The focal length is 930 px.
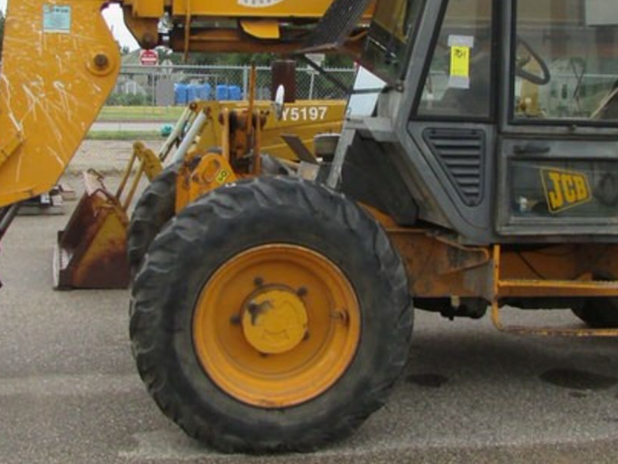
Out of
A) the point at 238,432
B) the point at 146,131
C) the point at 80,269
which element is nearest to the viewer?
the point at 238,432

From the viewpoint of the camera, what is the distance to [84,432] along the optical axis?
13.8 feet

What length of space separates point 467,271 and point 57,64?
222 centimetres

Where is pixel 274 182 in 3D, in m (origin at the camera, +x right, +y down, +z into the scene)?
(-0.14, -0.21, 3.92)

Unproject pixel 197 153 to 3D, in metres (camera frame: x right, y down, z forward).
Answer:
(-0.82, -0.58, 6.83)

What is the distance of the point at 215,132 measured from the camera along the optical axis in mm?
6988

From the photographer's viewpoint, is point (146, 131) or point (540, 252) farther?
point (146, 131)

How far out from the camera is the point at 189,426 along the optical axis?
12.7 feet

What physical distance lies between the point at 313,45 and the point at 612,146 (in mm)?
1577

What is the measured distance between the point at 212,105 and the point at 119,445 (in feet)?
12.1

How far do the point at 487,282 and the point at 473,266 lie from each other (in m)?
0.10

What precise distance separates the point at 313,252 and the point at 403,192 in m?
0.63

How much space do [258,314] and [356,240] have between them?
527 mm

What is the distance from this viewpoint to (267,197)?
12.7ft

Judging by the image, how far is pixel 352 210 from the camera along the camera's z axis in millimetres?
3934

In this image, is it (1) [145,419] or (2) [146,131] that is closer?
(1) [145,419]

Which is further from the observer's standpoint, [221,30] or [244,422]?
[221,30]

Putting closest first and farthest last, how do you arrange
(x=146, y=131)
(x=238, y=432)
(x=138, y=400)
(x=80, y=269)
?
(x=238, y=432) → (x=138, y=400) → (x=80, y=269) → (x=146, y=131)

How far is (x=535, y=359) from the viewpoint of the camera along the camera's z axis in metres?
5.42

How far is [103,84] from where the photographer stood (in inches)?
180

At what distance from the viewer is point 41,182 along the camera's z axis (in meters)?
4.49

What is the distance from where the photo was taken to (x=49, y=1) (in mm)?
4483

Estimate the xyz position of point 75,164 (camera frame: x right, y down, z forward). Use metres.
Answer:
(-3.83, -1.13, 15.38)
